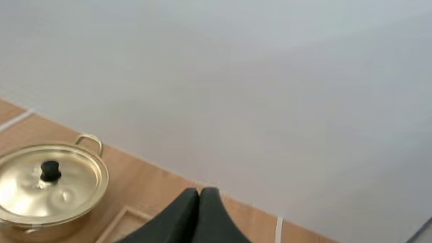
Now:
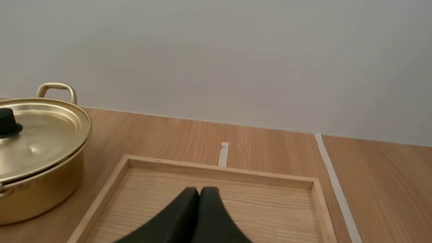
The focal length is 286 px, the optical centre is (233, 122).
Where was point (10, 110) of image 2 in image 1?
[57, 162]
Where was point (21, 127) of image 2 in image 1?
[60, 175]
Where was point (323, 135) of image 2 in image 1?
[284, 220]
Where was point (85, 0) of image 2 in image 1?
[130, 76]
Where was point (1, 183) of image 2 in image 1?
[41, 224]
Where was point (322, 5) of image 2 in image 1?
[303, 132]
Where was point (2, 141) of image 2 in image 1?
[45, 185]
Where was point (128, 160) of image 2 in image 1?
[126, 211]
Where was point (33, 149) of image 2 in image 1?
[64, 196]
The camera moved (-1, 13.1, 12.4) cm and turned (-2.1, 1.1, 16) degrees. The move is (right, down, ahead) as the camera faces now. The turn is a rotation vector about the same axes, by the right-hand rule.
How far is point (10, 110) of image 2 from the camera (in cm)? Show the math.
In image 1: (57, 162)
Lens distortion: small
Without the rotation = (57, 162) rotated by (2.1, -1.1, -16) degrees = (67, 200)
Shift in y = 200 − 110 = 90 px
Pixels from centre = 200 − 122 = 78 px
Depth = (focal length × move down − pixels from centre × move ahead) / shift = (286 × 13.1 − 78 × 12.4) / 90 = (3746.6 − 967.2) / 90 = 2779.4 / 90 = 30.9 cm
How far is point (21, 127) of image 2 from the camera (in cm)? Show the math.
In image 1: (60, 175)
Lens distortion: small
Without the rotation = (60, 175) rotated by (2.1, -1.1, -16) degrees = (74, 211)
Shift in y = 211 − 127 = 84 px
Pixels from centre = 211 − 122 = 89 px
Depth = (focal length × move down − pixels from centre × move ahead) / shift = (286 × 13.1 − 89 × 12.4) / 84 = (3746.6 − 1103.6) / 84 = 2643 / 84 = 31.5 cm
